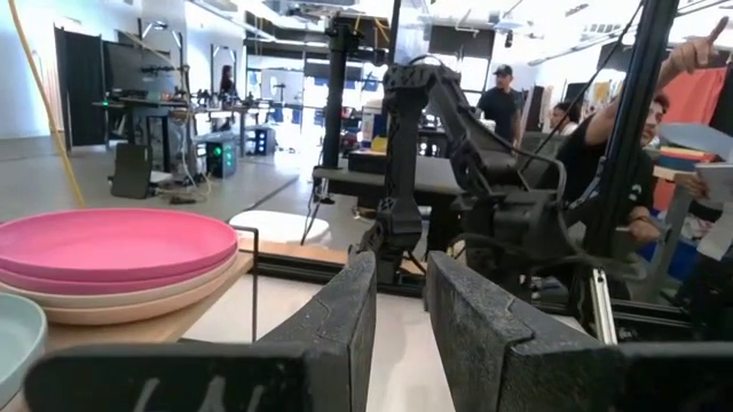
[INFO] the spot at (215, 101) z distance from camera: 452 cm
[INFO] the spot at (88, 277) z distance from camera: 26 cm
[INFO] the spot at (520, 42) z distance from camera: 491 cm
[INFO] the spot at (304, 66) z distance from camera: 477 cm
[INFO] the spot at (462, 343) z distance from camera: 8 cm
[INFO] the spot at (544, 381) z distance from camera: 5 cm
